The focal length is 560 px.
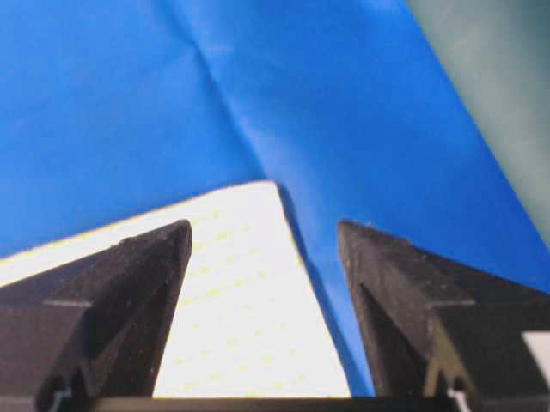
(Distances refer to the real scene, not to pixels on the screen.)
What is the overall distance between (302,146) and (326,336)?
10.7cm

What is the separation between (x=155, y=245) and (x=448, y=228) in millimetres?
212

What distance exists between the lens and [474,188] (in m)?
0.31

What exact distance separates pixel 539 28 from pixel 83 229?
0.27 metres

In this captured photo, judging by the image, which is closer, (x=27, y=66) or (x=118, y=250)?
(x=118, y=250)

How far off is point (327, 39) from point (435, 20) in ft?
0.20

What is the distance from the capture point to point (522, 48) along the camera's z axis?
29.6 cm

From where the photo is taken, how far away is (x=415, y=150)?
0.32 m

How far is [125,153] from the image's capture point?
1.034 ft

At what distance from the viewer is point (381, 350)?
12.3 cm

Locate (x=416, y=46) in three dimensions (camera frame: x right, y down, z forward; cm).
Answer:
(8.7, -10.1, 33.6)

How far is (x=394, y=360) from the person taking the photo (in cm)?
11.9

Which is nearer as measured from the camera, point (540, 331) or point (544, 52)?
point (540, 331)

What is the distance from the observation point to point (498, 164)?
1.022ft

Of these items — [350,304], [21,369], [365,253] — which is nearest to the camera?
[21,369]

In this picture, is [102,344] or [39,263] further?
[39,263]

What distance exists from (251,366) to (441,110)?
0.591 feet

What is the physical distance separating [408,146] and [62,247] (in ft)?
0.65

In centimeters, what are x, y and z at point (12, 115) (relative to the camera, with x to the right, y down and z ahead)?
(-14.9, -5.7, 32.2)

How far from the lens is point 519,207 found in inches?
11.99

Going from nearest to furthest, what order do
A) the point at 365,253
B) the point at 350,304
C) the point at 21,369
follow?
the point at 21,369 → the point at 365,253 → the point at 350,304

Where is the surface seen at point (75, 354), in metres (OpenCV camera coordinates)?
(-0.031, 0.022, 0.088)

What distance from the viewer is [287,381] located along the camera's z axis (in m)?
0.27
